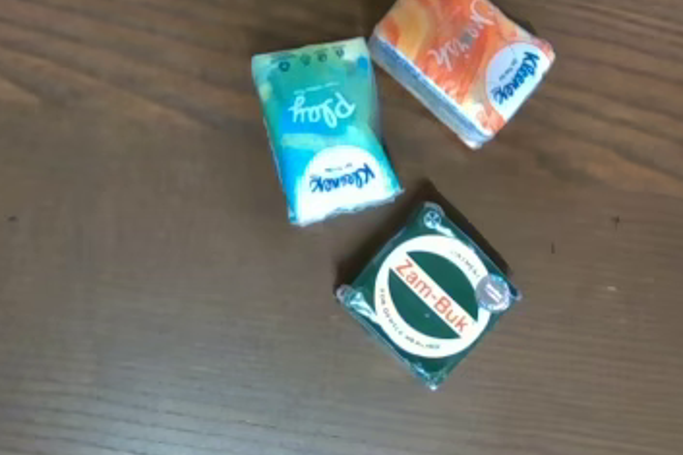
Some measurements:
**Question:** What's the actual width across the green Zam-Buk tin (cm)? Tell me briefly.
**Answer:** Best guess: 6.0 centimeters.

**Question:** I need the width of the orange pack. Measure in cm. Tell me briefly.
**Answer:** Close to 7.3 centimeters.

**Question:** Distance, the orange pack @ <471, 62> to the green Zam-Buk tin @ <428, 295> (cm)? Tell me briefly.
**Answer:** Close to 10.7 centimeters.

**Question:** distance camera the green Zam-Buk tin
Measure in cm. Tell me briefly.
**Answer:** The green Zam-Buk tin sits about 29.0 centimeters away.

